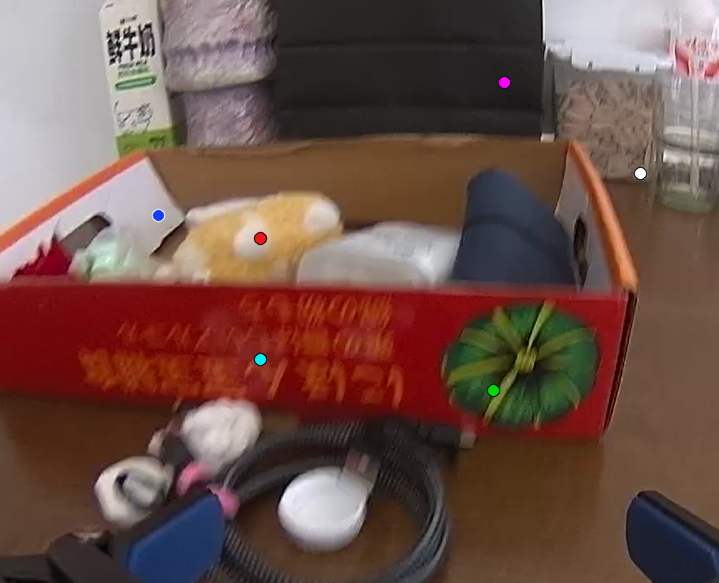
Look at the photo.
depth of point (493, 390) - 0.24m
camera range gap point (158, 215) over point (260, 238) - 0.16m
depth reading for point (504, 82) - 0.54m
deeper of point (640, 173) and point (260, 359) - point (640, 173)
